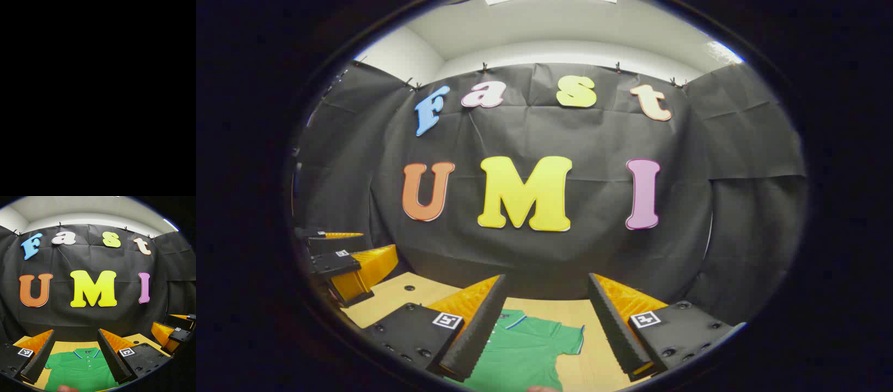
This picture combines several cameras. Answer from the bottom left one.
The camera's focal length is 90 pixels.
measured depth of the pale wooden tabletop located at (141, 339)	58.7 centimetres
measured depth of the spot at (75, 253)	56.9 centimetres
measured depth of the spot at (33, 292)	48.6 centimetres
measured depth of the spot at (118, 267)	63.5 centimetres
